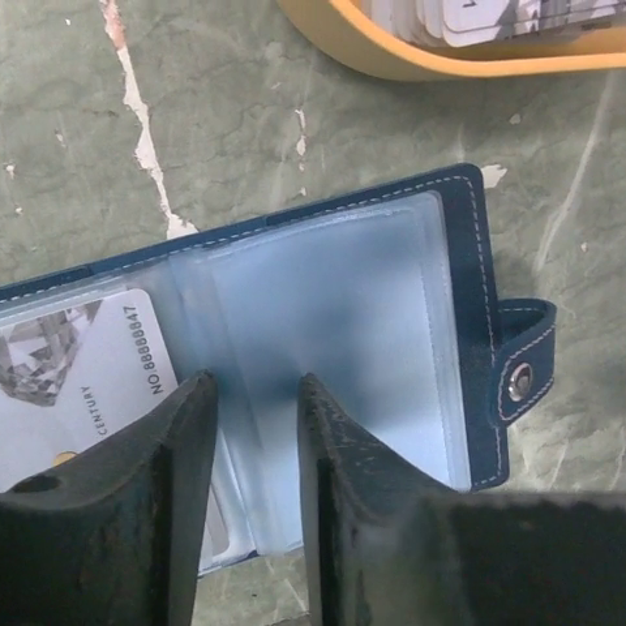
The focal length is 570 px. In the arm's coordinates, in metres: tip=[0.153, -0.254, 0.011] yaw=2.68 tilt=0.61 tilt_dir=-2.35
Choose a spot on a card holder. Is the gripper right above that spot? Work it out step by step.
Card holder: pixel (339, 287)
Going straight down, the gripper lands at: (255, 382)
Error right in the image ≈ 0.022 m
Error up in the image ≈ 0.026 m
Image right, in the arm's axes = (cos(yaw), sin(yaw)) = (cos(2.68), sin(2.68)) = (-0.895, 0.445)
Image up, in the arm's axes = (-sin(yaw), cos(yaw)) = (-0.445, -0.895)
Move = error right × image right + error up × image up = 0.022 × (-0.895, 0.445) + 0.026 × (-0.445, -0.895) = (-0.031, -0.013) m
New position = tip + move = (0.153, -0.254) + (-0.031, -0.013) = (0.122, -0.267) m
Length of the move = √((-0.031)² + (-0.013)²) = 0.034 m
Lined up (within 0.02 m)? 0.034 ≥ 0.02, so no
